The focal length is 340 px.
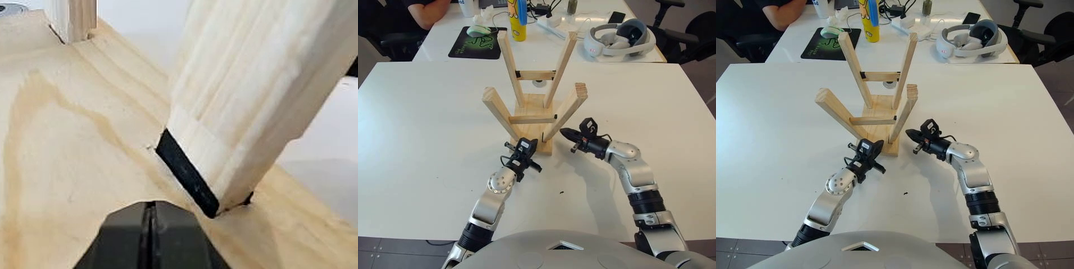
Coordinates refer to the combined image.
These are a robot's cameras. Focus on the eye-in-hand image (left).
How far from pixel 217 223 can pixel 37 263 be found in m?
0.052

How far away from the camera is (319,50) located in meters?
0.073

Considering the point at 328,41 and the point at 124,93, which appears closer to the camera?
the point at 328,41

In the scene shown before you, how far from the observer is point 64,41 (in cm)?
20.0

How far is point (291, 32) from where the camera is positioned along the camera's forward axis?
0.240ft

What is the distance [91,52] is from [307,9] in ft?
0.444

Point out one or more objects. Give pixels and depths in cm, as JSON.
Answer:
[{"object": "seat board", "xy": [38, 140], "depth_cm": 12.7}]

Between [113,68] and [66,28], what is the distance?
48 mm

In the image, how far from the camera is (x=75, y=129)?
13.3 cm

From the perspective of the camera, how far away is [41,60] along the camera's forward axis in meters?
0.176

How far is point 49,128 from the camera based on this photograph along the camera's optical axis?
0.437 ft

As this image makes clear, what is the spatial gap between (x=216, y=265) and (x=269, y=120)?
35 millimetres

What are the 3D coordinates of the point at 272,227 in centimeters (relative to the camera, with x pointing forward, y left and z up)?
(9.9, -2.7, -2.7)

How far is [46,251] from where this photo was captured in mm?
89

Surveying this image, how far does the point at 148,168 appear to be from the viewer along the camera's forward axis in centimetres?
11.7

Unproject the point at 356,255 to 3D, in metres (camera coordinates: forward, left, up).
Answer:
(0.092, -0.047, -0.032)

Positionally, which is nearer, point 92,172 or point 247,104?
point 247,104

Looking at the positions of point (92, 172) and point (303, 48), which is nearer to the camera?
point (303, 48)
